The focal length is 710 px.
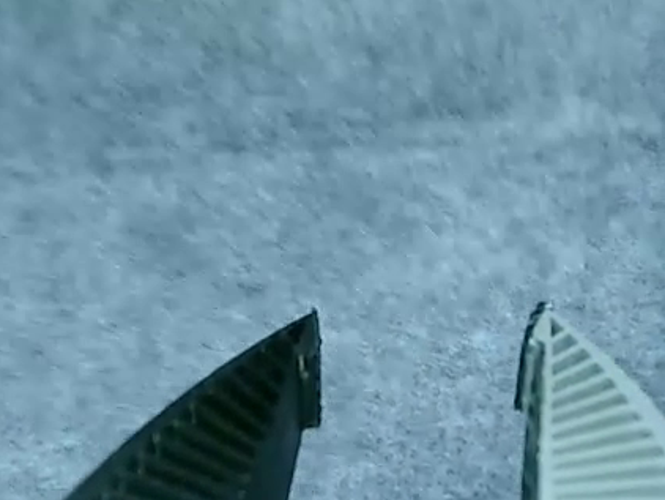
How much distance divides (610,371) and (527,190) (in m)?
0.058

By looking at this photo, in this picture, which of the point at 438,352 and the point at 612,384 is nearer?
the point at 612,384

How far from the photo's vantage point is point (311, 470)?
18.4 cm

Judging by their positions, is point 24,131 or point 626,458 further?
point 24,131

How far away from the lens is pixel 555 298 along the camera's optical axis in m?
0.159

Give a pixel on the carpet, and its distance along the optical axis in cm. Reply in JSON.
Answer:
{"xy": [96, 97], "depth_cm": 17.9}

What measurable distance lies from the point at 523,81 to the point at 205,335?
9.9cm

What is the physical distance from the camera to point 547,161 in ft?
0.506

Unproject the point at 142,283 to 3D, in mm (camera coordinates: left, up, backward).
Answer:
(49, -8, -186)

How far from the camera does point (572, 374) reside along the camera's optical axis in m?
0.109

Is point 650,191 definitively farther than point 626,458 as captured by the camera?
Yes

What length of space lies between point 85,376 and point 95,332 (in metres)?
0.013

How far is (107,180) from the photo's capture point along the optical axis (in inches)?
7.18

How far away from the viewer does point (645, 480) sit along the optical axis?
87 mm

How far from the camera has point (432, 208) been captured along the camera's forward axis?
163 mm

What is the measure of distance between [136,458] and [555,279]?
101 millimetres

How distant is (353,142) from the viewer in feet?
0.540

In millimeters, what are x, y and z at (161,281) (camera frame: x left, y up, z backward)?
(44, -8, -184)
